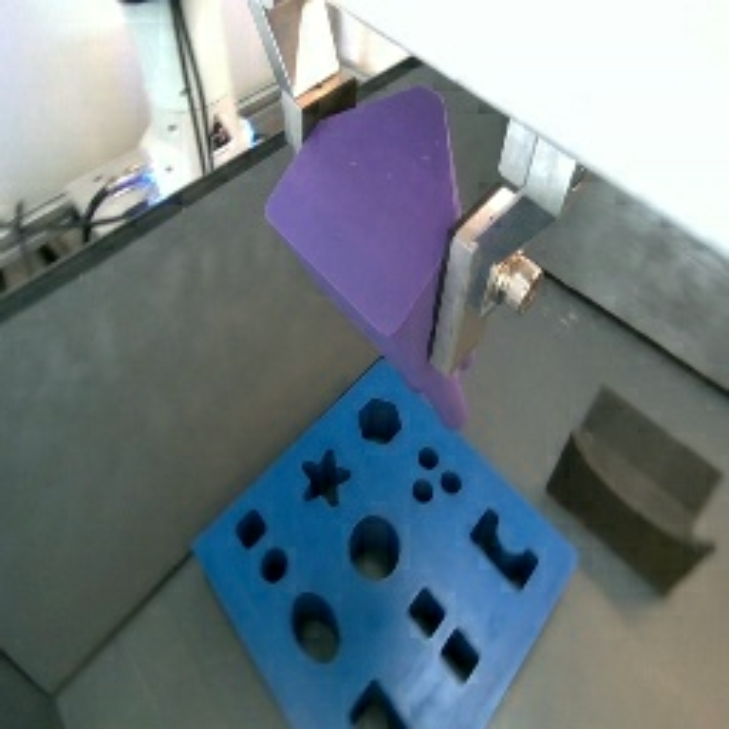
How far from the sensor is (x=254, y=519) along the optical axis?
1.283 feet

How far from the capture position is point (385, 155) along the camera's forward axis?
0.133m

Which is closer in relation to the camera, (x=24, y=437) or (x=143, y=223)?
(x=24, y=437)

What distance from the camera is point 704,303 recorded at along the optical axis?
514 mm

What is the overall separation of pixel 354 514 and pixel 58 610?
0.811 feet

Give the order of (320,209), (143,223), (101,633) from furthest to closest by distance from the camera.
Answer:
(143,223), (101,633), (320,209)

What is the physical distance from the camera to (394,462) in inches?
16.06

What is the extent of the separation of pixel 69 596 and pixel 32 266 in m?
0.470

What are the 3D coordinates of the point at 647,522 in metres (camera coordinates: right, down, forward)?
(0.246, 0.098, 0.371)

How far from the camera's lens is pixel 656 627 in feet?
1.251

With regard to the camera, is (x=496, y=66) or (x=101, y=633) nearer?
(x=496, y=66)

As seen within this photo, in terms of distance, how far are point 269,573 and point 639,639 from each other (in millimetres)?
318

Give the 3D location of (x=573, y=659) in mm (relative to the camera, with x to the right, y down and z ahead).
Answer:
(182, 183, 369)

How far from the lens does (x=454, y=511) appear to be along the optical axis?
0.383 m

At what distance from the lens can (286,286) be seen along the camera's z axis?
0.469m

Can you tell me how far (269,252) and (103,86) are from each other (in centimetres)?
52.1

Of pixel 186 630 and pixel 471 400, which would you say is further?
pixel 471 400

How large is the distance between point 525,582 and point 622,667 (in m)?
0.089

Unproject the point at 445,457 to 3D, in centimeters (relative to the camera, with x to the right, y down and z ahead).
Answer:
(8.2, 6.2, 41.0)

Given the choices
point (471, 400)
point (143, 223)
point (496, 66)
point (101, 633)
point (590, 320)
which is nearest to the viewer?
point (496, 66)

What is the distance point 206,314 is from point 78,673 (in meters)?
0.252

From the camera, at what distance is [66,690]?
359 mm

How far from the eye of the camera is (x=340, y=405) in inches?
17.36
